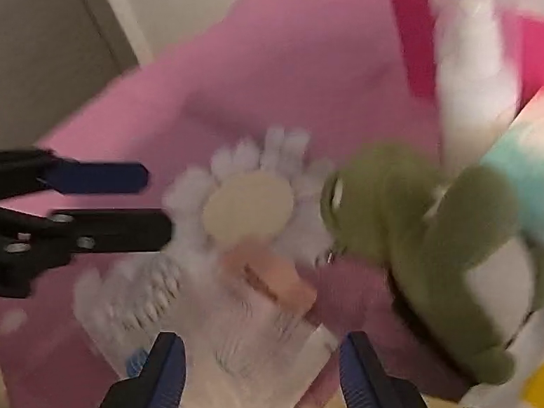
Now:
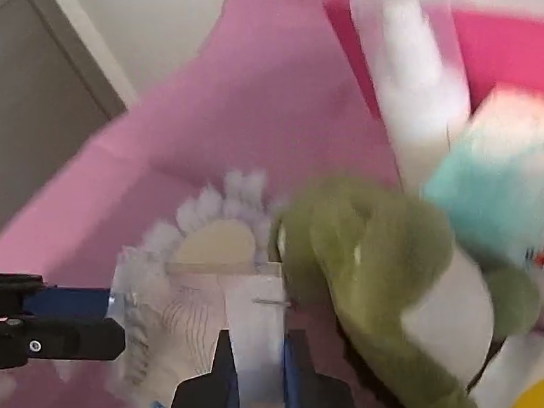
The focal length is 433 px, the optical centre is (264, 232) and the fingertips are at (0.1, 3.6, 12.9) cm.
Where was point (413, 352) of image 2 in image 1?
[470, 307]
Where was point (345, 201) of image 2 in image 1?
[414, 166]
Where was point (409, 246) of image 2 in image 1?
[483, 212]
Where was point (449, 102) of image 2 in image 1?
[502, 95]
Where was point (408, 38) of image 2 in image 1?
[478, 31]
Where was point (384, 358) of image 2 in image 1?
[438, 311]
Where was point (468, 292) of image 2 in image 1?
[518, 263]
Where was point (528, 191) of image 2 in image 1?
out of view
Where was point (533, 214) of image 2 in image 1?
out of view
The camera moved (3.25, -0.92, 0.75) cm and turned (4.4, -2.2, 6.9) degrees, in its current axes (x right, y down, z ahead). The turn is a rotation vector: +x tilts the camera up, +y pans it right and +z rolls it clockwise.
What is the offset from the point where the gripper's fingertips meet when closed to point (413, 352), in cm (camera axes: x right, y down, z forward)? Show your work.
In image 1: (470, 307)
Lens distortion: too large to triangulate
Estimated depth ≈ 11.7 cm
Right of the camera ≈ 4.4 cm
Down from the camera ≈ 3.5 cm
From the fingertips = (right, down, depth) − fingertips = (4.4, 3.5, 11.7) − (0.1, 3.6, 12.9) = (4.3, -0.1, -1.2) cm
Between the fingers? maybe
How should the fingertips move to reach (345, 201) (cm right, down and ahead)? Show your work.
In image 1: (414, 166)
Lens distortion: too large to triangulate
Estimated depth ≈ 14.7 cm
Right of the camera = (x − centre x) × depth / focal length = (345 − 264) × 14.7 / 433 = 2.7 cm
Down from the camera = (y − centre y) × depth / focal length = (201 − 232) × 14.7 / 433 = -1.1 cm
From the fingertips = (right, down, depth) − fingertips = (2.7, -1.1, 14.7) − (0.1, 3.6, 12.9) = (2.6, -4.7, 1.8) cm
Between the fingers? no
